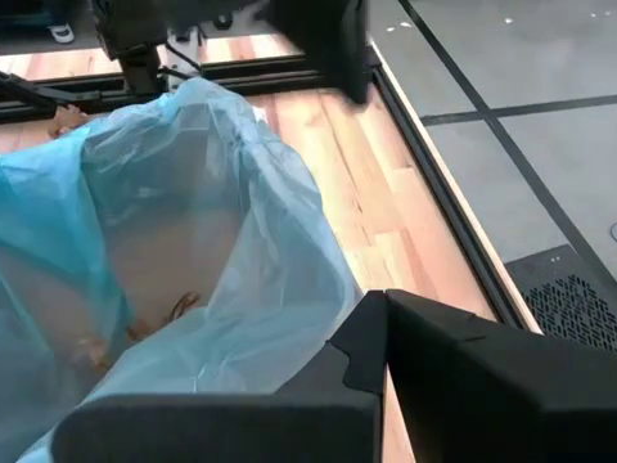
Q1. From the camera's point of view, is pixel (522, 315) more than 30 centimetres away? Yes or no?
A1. Yes

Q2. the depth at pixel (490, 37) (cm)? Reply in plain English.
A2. Depth: 247.3 centimetres.

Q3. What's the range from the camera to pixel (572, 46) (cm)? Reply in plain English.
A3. 242.5 centimetres from the camera.

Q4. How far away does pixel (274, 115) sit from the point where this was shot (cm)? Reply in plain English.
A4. I'd say 65.9 centimetres.

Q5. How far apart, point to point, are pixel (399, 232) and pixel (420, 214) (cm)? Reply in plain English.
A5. About 4.4 centimetres apart.

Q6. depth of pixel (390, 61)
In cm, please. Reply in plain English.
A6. About 229.0 centimetres from the camera.

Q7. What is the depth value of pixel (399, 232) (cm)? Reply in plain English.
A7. 52.0 centimetres.

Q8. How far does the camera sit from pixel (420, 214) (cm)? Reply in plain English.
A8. Somewhere near 53.6 centimetres.

